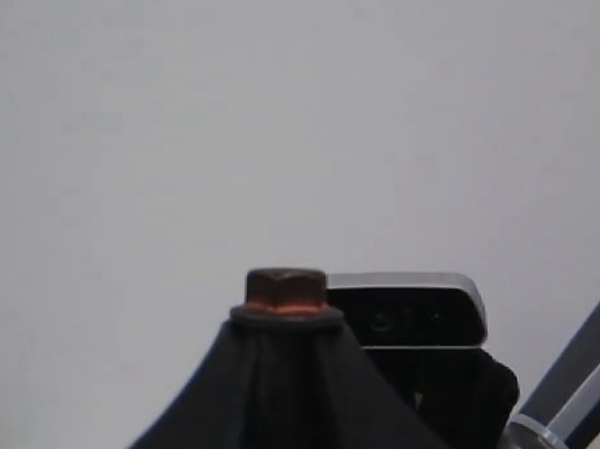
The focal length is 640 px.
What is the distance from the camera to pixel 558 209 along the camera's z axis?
0.660 metres

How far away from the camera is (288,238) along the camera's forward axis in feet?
2.248

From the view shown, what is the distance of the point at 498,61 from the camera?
629 mm

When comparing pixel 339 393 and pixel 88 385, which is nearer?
pixel 339 393

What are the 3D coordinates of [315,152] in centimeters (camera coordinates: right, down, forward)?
(1.6, -7.5, 66.5)

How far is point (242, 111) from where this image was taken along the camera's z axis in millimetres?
660

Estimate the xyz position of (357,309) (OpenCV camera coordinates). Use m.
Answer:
(0.020, 0.030, 0.228)

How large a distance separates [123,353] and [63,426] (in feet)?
0.384

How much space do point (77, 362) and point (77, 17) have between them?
1.244ft

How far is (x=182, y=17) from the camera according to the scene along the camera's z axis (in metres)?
0.642

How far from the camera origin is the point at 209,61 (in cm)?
65.1

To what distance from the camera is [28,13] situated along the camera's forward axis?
2.135 ft

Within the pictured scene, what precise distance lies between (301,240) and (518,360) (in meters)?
0.258

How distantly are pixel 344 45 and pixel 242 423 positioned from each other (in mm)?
592

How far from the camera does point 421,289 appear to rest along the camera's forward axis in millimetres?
225

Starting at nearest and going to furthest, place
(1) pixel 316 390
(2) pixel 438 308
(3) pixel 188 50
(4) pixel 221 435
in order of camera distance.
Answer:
(4) pixel 221 435 < (1) pixel 316 390 < (2) pixel 438 308 < (3) pixel 188 50

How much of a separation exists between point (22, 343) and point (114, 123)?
27.6 centimetres

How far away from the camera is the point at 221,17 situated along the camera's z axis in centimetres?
64.0

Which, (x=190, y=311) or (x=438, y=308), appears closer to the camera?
(x=438, y=308)

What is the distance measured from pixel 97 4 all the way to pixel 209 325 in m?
0.361

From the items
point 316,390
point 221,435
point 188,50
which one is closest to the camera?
point 221,435

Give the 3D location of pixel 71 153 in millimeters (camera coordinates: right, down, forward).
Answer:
(-246, -76, 681)
